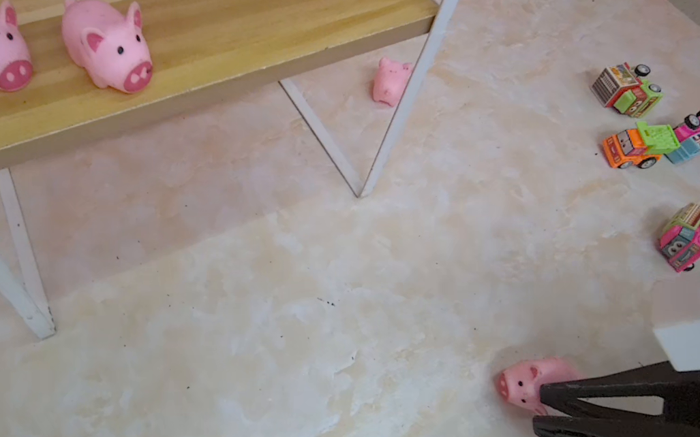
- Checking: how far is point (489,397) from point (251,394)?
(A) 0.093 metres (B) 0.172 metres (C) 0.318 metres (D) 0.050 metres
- B
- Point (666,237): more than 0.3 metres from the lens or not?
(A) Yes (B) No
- A
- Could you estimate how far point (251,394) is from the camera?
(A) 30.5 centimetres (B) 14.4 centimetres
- A
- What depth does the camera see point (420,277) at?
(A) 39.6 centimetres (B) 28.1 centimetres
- A
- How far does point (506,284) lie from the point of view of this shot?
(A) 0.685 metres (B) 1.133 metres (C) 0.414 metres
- C
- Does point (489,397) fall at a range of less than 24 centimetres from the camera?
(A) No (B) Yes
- A
